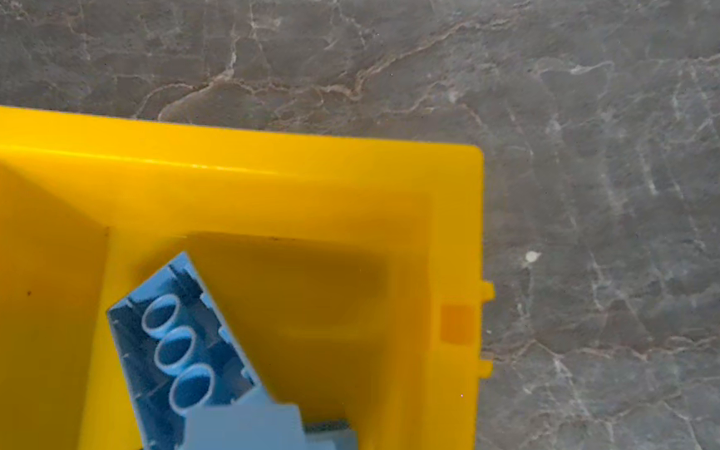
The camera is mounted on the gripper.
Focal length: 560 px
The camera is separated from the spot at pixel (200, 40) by 21 cm.
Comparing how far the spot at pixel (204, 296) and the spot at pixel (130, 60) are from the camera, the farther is the spot at pixel (130, 60).
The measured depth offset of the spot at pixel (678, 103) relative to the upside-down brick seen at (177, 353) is 7 cm.
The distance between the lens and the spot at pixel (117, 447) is 17 cm.
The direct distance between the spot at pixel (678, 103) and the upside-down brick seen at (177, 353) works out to 18 cm.
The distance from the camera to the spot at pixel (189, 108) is 20 cm.
